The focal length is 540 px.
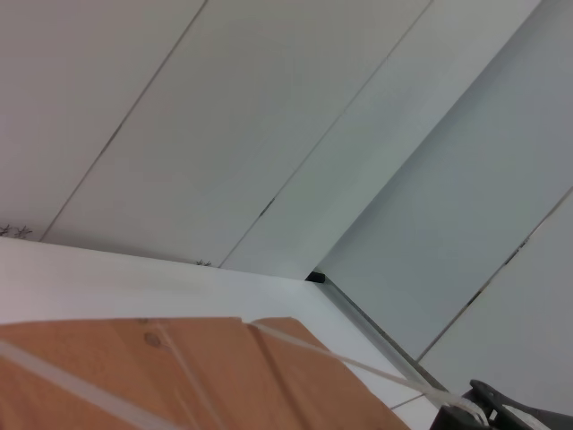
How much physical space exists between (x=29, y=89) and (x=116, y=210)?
243mm

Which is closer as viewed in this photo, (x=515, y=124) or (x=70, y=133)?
(x=70, y=133)

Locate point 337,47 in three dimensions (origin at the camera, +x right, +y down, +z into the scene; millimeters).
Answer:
(89, -269, 866)

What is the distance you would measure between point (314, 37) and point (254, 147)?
198 mm

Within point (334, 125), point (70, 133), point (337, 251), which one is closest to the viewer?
point (70, 133)

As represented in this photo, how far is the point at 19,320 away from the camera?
0.595 meters

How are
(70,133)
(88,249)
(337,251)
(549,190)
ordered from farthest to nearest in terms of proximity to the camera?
(337,251) → (549,190) → (88,249) → (70,133)

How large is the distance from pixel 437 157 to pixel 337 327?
1.522 ft

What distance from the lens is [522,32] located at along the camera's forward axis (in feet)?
4.044

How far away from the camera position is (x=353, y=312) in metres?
1.382

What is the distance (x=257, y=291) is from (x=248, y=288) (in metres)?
0.023

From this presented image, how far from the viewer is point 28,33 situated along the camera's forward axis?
1.883 ft

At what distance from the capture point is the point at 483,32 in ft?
3.712

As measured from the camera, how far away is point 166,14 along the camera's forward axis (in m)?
0.655

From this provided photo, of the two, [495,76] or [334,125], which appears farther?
[495,76]

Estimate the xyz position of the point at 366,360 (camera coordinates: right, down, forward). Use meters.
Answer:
(0.183, 0.305, 1.166)

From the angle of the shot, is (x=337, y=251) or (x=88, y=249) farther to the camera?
(x=337, y=251)

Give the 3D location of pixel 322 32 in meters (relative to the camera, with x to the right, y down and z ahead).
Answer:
(0.064, -0.278, 0.826)

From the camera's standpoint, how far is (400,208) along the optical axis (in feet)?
4.353

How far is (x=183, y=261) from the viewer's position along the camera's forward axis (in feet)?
3.273

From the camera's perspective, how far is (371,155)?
116.5 centimetres

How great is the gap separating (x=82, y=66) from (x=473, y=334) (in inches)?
38.31

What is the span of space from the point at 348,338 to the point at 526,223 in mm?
458
